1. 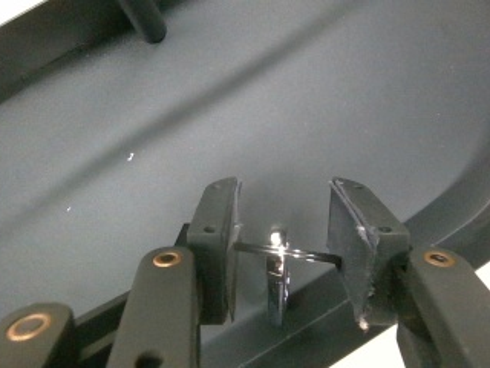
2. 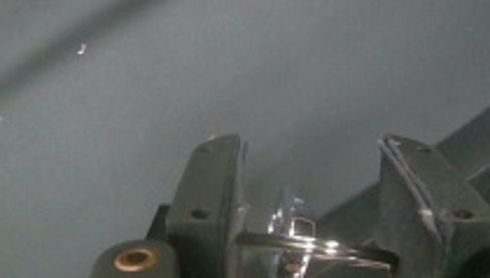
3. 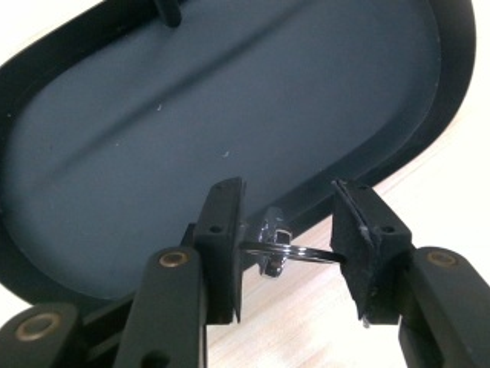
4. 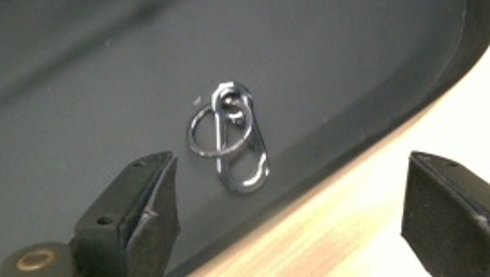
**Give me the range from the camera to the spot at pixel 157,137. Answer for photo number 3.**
199 millimetres

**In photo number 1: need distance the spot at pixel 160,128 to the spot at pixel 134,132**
11 millimetres

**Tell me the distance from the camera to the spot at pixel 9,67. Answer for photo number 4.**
173 millimetres

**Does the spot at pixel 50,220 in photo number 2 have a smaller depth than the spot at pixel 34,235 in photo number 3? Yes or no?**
yes

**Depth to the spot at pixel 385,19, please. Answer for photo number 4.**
195 millimetres

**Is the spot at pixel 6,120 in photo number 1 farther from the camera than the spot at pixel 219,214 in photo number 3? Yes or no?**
yes

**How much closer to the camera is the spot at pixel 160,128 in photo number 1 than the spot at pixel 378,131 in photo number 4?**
46 millimetres

